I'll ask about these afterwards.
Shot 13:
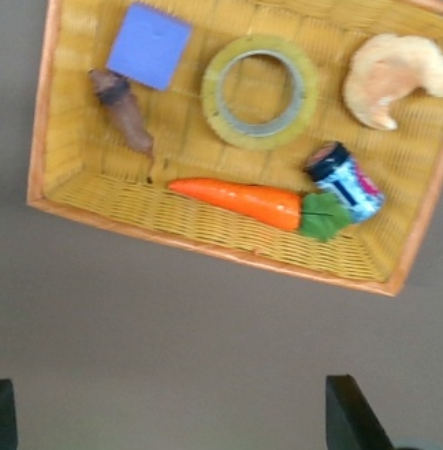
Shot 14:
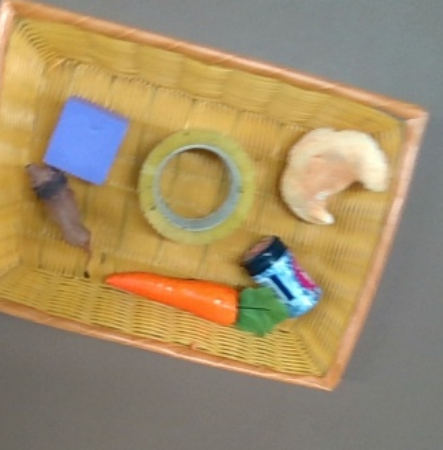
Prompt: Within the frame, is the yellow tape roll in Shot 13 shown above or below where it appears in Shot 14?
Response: above

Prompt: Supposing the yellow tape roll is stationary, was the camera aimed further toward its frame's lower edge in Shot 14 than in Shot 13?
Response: no

